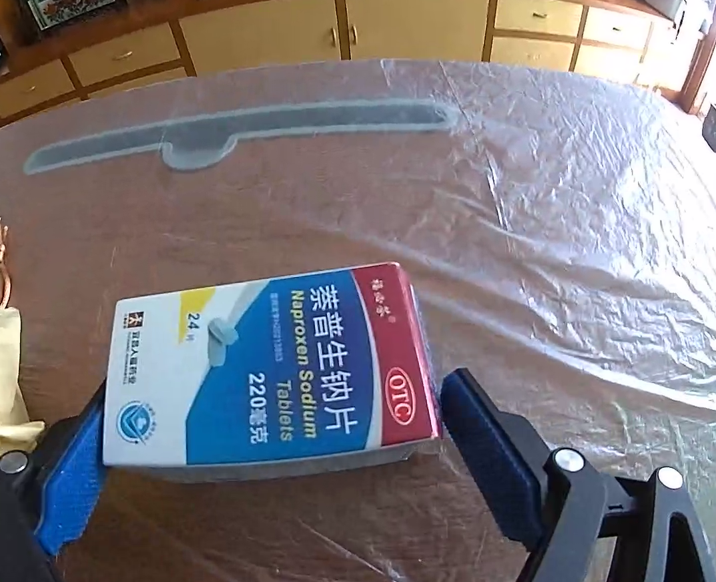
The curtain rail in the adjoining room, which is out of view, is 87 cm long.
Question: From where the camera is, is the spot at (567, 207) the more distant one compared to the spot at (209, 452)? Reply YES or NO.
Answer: YES

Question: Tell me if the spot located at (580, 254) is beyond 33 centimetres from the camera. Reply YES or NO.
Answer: NO

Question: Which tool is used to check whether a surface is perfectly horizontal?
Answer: A spirit level.

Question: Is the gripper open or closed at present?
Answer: The gripper is open, with its fingers apart on either side of a box.

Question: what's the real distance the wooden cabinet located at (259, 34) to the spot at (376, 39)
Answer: approx. 41.4 centimetres

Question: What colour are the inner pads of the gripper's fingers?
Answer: Dark blue.

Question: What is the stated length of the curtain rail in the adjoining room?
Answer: 87 cm.

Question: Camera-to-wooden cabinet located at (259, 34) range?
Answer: approx. 118.0 centimetres

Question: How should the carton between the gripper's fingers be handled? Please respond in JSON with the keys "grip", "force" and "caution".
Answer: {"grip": "Hold the carton by two opposite ends.", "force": "gentle", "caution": "Avoid squeezing hard, as thin cardboard can be crushed."}

